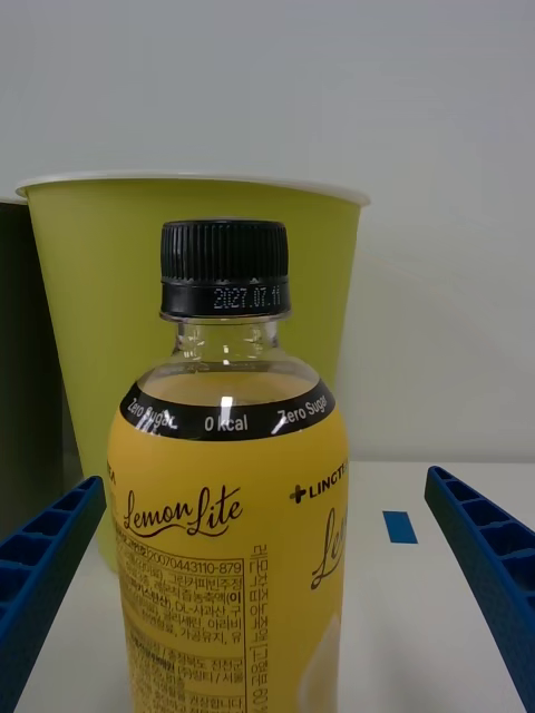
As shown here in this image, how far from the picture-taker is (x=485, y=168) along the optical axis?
1.182ft

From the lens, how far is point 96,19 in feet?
1.10

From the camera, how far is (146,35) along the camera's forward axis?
33.7cm

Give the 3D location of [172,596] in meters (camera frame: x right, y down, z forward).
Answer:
(-0.021, 0.053, 0.096)

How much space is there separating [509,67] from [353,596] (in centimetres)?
40.5

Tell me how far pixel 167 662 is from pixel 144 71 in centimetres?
39.1

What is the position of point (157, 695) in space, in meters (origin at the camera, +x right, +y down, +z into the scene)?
(-0.027, 0.085, 0.108)

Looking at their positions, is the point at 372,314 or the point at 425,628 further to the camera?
the point at 372,314

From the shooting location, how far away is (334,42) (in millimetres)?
339

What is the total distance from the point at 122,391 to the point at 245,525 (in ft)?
0.49

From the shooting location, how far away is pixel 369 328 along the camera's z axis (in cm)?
40.2

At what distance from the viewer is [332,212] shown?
219 mm

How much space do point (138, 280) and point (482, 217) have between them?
310 millimetres

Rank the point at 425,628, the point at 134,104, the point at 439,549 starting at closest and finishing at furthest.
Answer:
the point at 425,628
the point at 439,549
the point at 134,104

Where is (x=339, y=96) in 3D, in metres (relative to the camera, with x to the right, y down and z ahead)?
(0.059, -0.210, 0.348)

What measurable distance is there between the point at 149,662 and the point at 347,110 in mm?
379

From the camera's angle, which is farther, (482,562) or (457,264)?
(457,264)

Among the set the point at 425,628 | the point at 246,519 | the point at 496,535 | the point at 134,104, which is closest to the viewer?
the point at 246,519

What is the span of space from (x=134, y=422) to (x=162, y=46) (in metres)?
0.36

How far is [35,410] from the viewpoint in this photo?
0.30 meters

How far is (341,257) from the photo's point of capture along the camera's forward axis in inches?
9.58

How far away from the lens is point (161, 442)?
0.302ft

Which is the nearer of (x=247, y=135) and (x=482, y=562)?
(x=482, y=562)
